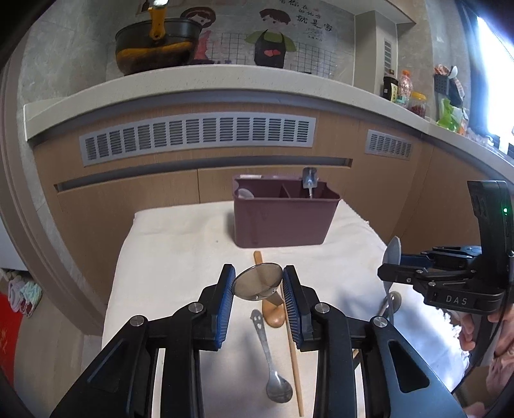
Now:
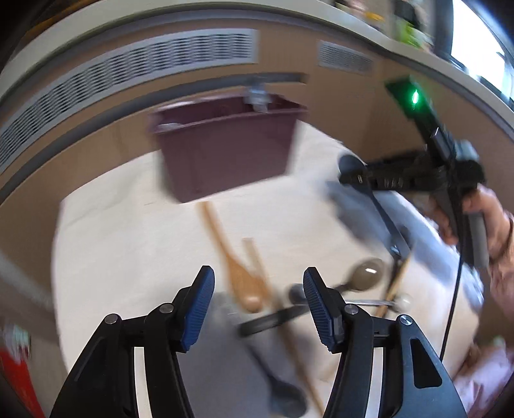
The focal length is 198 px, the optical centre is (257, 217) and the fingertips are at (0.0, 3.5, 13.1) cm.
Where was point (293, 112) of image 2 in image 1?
[334, 201]
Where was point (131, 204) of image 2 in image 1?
[201, 237]
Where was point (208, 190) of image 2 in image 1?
[262, 244]
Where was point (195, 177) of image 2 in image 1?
[255, 232]
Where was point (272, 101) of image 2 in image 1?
[321, 187]
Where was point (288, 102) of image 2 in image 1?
[331, 191]
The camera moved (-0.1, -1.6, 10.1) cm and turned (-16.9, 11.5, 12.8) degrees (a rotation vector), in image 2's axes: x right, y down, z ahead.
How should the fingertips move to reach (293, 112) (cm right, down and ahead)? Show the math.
Same point in image 1: (334, 201)
Lens distortion: too large to triangulate
Depth by eye: about 20.8 cm
Right of the camera: about 4.3 cm
Down from the camera: about -12.4 cm
From the fingertips = (right, down, depth) - fingertips = (4.3, -12.4, 20.8) - (0.0, 3.5, 13.1) = (4.3, -15.9, 7.7) cm
Between the fingers? no
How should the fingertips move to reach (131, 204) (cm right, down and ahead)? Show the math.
Same point in image 1: (201, 237)
Lens distortion: too large to triangulate
Depth by eye: about 24.1 cm
Right of the camera: about -18.0 cm
Down from the camera: about -1.9 cm
From the fingertips = (right, down, depth) - fingertips = (-18.0, -1.9, 24.1) - (0.0, 3.5, 13.1) = (-18.0, -5.4, 11.0) cm
Between the fingers? no
